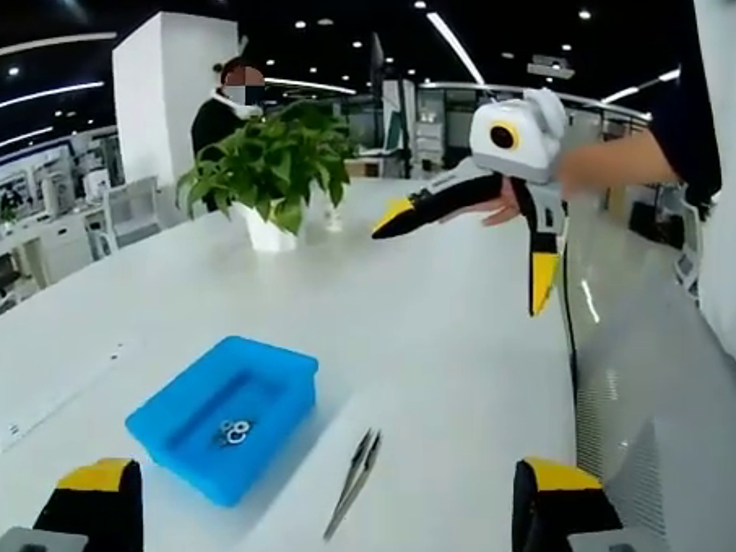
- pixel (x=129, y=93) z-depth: 254.3 centimetres
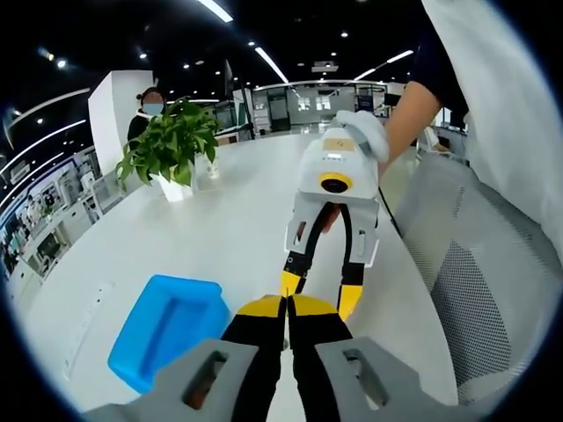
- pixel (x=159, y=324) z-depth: 18.3 centimetres
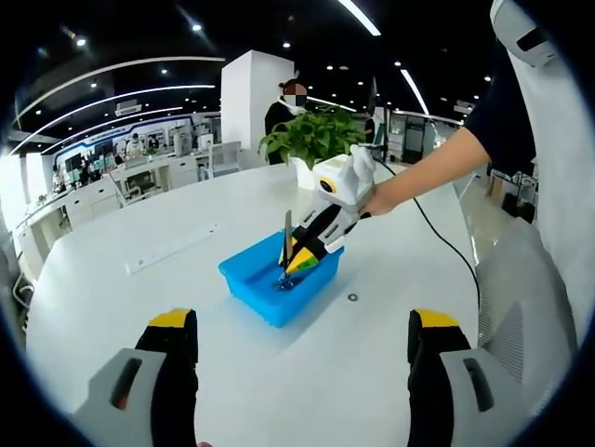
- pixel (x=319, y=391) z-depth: 15.0 centimetres
